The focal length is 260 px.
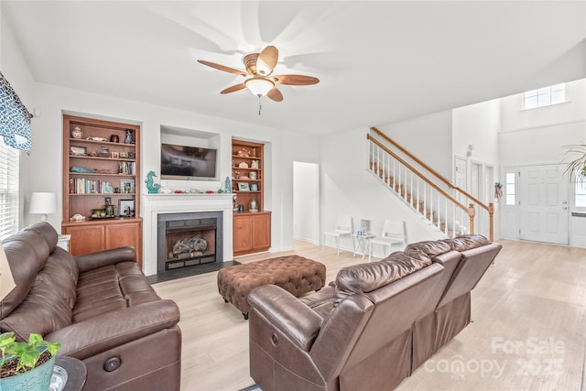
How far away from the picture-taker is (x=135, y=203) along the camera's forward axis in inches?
173

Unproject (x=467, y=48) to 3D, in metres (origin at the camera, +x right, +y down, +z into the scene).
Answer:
(1.68, -1.42, 2.52)

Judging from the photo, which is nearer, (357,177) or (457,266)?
(457,266)

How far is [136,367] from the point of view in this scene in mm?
1411

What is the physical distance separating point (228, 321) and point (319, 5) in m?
2.93

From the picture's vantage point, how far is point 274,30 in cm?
225

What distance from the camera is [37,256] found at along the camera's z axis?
66.2 inches

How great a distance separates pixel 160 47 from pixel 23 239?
1956 mm

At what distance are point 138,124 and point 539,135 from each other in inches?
347

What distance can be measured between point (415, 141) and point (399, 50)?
3.58m

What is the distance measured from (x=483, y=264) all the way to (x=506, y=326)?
37.2 inches

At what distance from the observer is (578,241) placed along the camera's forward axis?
584 cm

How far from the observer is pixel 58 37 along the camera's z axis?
7.78 feet

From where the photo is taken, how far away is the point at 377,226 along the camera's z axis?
17.9 feet

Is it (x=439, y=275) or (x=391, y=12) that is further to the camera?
(x=391, y=12)

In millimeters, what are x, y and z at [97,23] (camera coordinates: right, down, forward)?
(-1629, -1435, 2178)

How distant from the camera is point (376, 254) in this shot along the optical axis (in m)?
5.33

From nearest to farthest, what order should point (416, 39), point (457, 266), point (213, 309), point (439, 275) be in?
point (439, 275)
point (457, 266)
point (416, 39)
point (213, 309)

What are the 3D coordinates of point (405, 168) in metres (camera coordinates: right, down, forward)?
(2.33, -0.57, 5.43)

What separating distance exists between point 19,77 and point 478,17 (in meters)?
4.33

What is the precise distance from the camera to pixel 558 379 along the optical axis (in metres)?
1.84

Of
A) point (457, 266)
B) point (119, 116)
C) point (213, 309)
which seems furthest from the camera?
point (119, 116)

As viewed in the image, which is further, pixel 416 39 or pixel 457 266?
pixel 416 39
